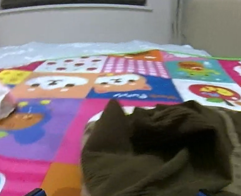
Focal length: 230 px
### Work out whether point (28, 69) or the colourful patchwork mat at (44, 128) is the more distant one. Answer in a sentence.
Comparing how far point (28, 69) and the colourful patchwork mat at (44, 128) are from the camera, the farther is point (28, 69).

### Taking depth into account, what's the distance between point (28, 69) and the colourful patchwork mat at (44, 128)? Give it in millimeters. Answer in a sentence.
The distance of point (28, 69) from the colourful patchwork mat at (44, 128) is about 401 millimeters.

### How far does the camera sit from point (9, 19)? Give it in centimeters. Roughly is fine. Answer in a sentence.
Seen from the camera, point (9, 19) lies at a depth of 197 centimeters.

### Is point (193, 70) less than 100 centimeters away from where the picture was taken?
yes

